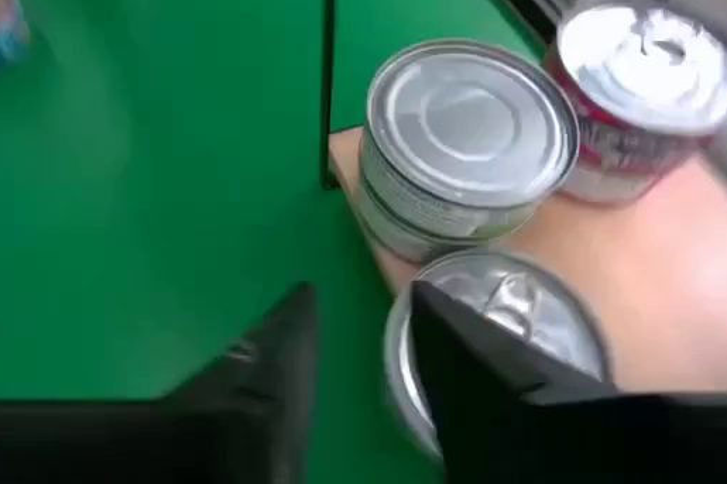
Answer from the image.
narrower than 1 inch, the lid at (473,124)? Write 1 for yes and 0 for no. 0
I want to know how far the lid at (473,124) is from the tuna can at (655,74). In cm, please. About 9.2 centimetres.
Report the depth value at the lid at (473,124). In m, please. About 0.181 metres.
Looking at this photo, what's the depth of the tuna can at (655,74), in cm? About 19.9 centimetres.
